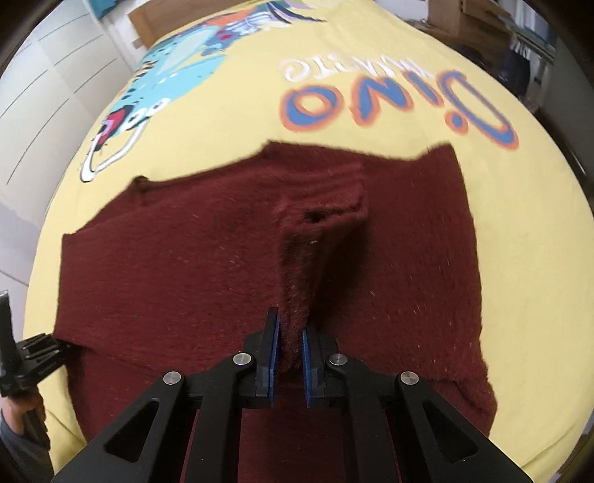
> What's the straight distance from the spot at (124, 235) over to the spot at (133, 158) (meters)? Leave out the unit.
0.203
> How far does the spot at (281, 133) lie from the point of view of this shot (meters)? Leave out the unit.
0.225
> What's the camera's distance to the spot at (179, 235) (meters)? Leave out the unit.
0.169
> is the camera less than 0.2 m away from the spot at (133, 158)
(yes/no)
No.
> What's the camera depth reading for the spot at (124, 235) (meters)? Leave out the unit.
0.186
